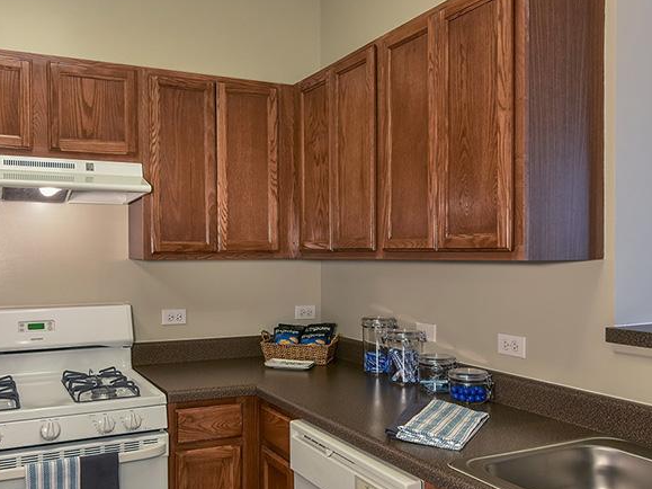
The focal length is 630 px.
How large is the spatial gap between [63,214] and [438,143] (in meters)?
1.65

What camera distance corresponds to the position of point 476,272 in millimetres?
2393

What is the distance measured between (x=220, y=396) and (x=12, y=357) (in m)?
0.89

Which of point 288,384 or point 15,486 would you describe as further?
point 288,384

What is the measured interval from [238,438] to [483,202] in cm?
130

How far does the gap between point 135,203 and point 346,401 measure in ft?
4.28

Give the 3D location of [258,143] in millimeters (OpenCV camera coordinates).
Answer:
(-321, -465, 2898)

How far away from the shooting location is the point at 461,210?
6.55ft

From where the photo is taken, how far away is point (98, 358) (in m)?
2.63

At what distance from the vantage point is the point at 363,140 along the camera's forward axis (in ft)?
8.14

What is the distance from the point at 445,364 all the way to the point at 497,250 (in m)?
0.72

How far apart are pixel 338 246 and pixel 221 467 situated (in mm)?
1002

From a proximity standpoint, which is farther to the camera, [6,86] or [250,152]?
[250,152]

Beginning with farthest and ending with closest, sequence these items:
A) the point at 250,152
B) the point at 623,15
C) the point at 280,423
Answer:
the point at 250,152
the point at 280,423
the point at 623,15

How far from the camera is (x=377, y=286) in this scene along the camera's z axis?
2.94 meters

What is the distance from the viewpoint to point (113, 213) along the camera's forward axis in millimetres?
2807

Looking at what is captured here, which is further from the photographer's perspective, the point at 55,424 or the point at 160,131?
the point at 160,131

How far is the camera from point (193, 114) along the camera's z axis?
8.99 feet

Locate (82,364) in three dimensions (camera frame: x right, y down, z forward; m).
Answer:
(-1.05, 0.52, 2.60)

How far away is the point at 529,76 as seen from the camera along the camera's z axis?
1.79 m

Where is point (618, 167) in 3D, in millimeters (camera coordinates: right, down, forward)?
(824, -217, 1881)

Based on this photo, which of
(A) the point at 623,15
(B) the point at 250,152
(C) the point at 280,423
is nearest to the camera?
(A) the point at 623,15

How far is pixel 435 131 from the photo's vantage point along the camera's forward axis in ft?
6.84
